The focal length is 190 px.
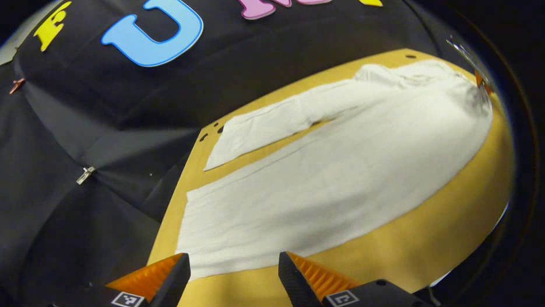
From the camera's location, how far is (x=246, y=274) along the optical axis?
0.603ft

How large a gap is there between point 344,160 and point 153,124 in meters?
0.736

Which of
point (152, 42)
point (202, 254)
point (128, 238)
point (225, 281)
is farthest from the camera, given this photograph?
point (128, 238)

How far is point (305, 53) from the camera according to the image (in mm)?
562

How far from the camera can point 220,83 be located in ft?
1.987

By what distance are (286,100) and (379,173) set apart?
1.347 feet

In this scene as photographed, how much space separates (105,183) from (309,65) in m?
0.969

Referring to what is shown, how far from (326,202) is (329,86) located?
1.363 ft

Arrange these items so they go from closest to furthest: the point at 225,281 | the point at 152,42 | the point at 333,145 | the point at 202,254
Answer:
the point at 225,281, the point at 202,254, the point at 333,145, the point at 152,42

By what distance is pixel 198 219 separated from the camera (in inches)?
12.33

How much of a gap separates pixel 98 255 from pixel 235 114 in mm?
908

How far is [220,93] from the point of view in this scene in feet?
2.119

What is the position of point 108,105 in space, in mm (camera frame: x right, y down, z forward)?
(-616, -244, 498)

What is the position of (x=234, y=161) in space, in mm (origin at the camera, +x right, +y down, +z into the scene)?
(-89, 22, 431)

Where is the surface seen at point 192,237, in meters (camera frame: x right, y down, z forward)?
(-0.138, 0.169, 0.278)

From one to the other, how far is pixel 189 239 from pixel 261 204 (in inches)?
6.03

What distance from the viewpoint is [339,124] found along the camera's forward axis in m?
0.357

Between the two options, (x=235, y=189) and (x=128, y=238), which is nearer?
(x=235, y=189)

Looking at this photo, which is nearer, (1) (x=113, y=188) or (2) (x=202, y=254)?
(2) (x=202, y=254)

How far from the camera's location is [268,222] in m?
0.244

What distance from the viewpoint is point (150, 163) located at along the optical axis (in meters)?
0.681

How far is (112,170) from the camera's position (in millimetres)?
562

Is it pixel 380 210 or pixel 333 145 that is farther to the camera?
pixel 333 145
